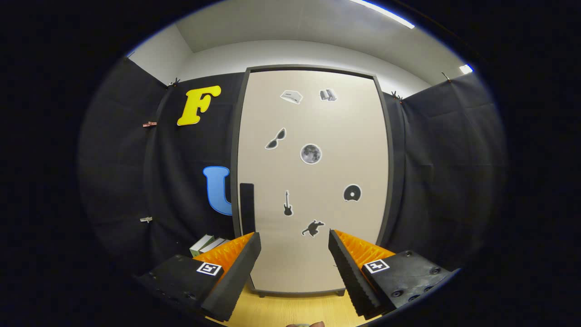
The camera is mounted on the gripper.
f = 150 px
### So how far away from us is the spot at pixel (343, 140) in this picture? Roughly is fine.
~31cm.

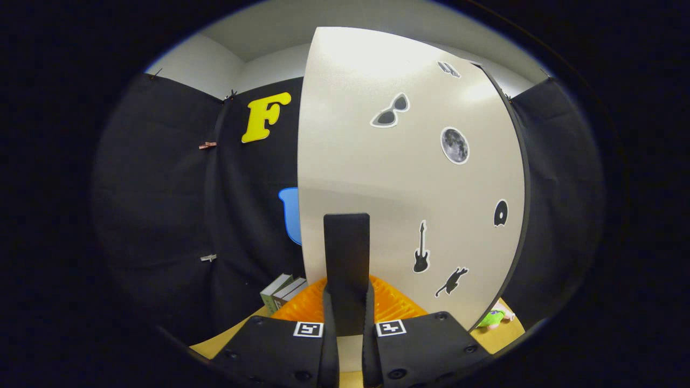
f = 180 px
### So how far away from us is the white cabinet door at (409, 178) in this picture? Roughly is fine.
~14cm.

